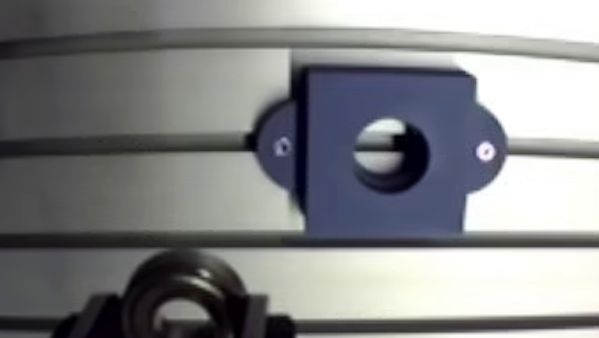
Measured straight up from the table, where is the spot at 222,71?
~0 cm

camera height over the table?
~31 cm

